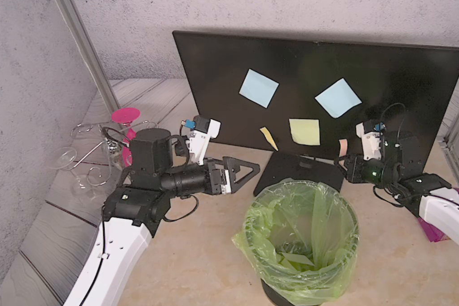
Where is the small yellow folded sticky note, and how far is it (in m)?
(266, 133), 0.921 m
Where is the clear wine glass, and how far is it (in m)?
(96, 175), 0.779 m
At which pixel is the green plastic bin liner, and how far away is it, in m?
(301, 237), 0.875 m
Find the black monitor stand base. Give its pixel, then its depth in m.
(283, 166), 1.141 m
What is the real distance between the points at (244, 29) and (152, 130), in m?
0.517
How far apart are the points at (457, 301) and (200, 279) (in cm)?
66.3
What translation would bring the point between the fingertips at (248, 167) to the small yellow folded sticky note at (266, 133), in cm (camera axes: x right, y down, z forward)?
3.1, -9.1, 23.3
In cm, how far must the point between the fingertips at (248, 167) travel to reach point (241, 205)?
9.6
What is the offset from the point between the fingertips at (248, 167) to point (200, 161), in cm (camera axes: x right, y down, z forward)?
-8.3, -1.0, -7.2
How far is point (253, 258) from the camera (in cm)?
65.6
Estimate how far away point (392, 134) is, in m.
0.685
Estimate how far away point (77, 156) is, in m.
0.800
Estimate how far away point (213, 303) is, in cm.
86.3
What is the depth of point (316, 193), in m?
0.774
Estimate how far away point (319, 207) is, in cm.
77.7
